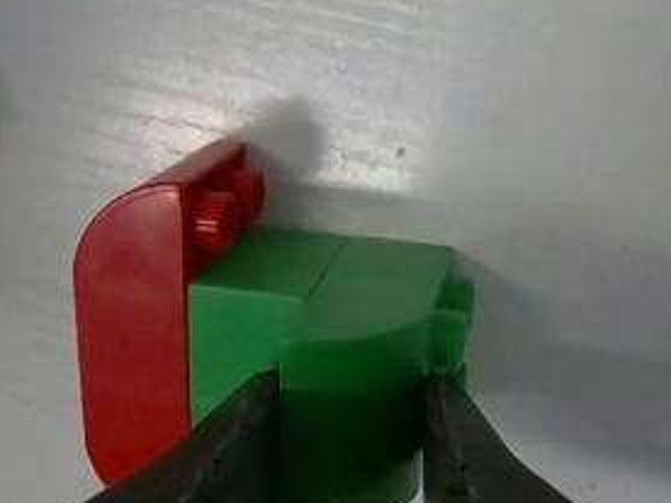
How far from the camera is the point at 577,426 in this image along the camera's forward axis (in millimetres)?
174

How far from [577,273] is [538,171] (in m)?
0.019

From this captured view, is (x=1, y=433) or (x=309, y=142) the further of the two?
(x=1, y=433)

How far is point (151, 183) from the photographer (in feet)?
0.487

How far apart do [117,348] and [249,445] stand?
0.047m

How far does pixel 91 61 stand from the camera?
0.177 m

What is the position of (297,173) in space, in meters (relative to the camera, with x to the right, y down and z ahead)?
(-0.007, -0.014, 0.173)

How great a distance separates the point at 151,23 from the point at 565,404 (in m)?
0.101

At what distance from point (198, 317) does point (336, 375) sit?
0.027 metres

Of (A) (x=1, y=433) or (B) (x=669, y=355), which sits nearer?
(B) (x=669, y=355)

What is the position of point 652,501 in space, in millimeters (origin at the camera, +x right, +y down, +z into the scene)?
(60, 47, 174)

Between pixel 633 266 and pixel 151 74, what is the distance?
0.301ft

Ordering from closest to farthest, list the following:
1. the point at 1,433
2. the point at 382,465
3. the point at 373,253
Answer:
the point at 382,465 < the point at 373,253 < the point at 1,433

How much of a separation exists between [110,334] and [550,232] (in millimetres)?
76

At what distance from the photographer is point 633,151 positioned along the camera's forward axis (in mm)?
156

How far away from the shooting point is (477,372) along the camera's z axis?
0.176 m

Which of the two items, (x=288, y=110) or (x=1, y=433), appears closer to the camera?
(x=288, y=110)

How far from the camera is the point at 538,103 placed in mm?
157

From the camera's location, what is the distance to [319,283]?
15.2cm

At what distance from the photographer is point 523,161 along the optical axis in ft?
0.528

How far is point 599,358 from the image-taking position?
0.553ft

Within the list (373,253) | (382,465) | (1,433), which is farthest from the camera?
(1,433)

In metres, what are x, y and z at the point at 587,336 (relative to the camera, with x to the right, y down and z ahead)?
(0.045, 0.015, 0.168)
